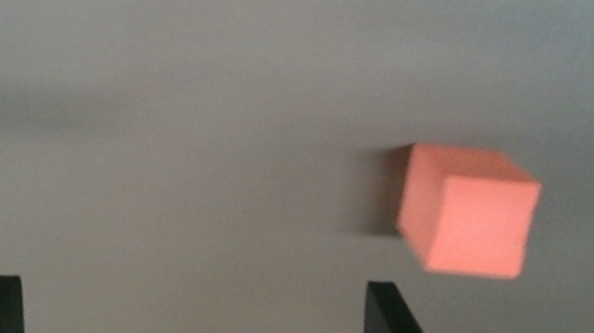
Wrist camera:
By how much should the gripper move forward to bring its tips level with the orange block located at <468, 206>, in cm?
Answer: roughly 17.9 cm
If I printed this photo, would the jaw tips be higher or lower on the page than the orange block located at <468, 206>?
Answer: lower
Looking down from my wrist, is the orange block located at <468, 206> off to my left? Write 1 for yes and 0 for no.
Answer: 0
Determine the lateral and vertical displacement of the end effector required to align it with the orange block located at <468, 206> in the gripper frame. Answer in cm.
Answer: 15.1 cm right, then 2.1 cm down
